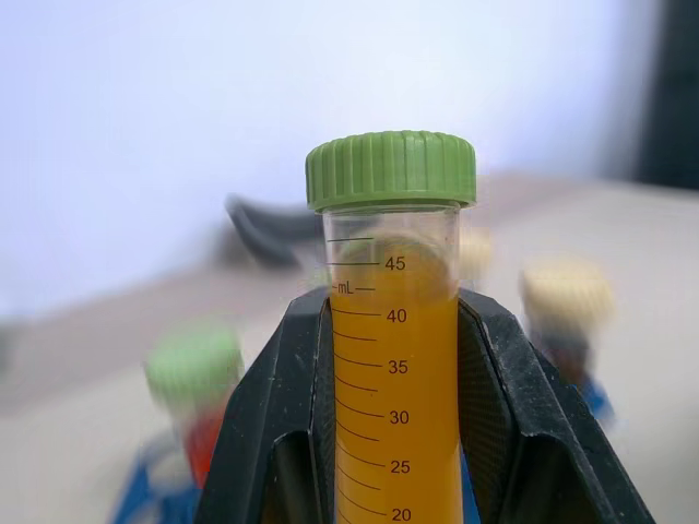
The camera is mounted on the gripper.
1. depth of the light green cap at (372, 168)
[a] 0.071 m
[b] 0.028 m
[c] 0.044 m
a
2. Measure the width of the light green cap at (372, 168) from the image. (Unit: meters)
0.011 m
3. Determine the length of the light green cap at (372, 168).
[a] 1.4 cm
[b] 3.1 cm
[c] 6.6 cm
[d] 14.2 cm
b
